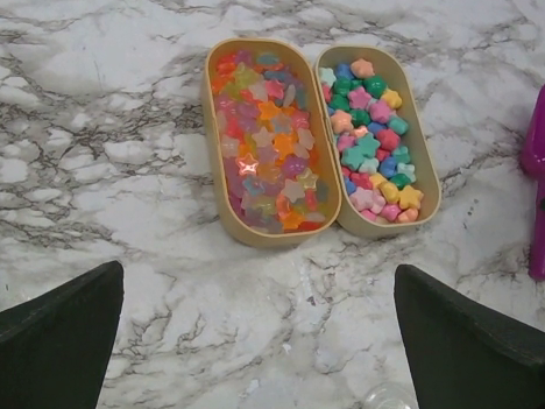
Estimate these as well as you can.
Give an estimate of the distance between the spot at pixel (529, 145) and the spot at pixel (77, 54). Use centimeters.
Answer: 47.6 centimeters
The spot at pixel (77, 54) — depth (centimeters)?
Answer: 41.5 centimeters
What's farther from the viewpoint: the spot at pixel (209, 270) or the spot at pixel (509, 265)?
Answer: the spot at pixel (509, 265)
How far is the spot at pixel (233, 394) located from the spot at pixel (210, 308) (centimeters)?
Answer: 7.0 centimeters
How far does the camera sit from the spot at pixel (368, 312) (centimeters)?
Answer: 41.0 centimeters
What depth does the camera see the spot at pixel (210, 308) at (centimeters)?
Answer: 37.1 centimeters
please estimate depth for the spot at pixel (233, 394)
Use centimeters.
Answer: 35.3 centimeters
Compute the depth of the spot at pixel (529, 145) in camera coordinates. Use centimeters.
Answer: 50.4 centimeters
